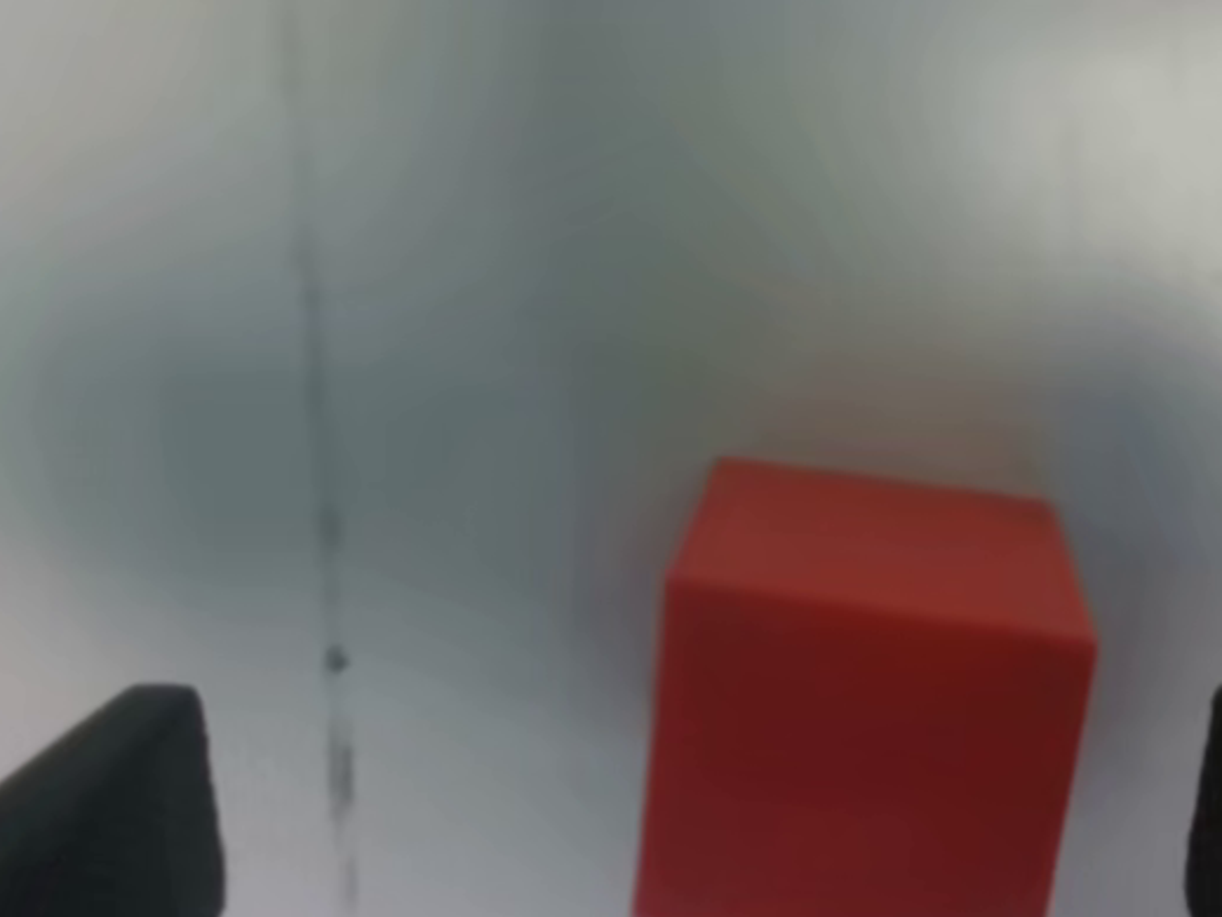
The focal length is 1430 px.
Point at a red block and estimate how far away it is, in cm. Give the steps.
Location: (877, 645)
Endpoints: (659, 689), (1076, 747)
Apparent span = √((1076 - 659)² + (747 - 689)²) = 421 px
True span ≈ 4.5 cm
Depth = focal length × true span / apparent span = 1430 × 4.5 / 421 = 15.3 cm
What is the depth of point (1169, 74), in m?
0.156
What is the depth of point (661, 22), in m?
0.165
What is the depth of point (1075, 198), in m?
0.163
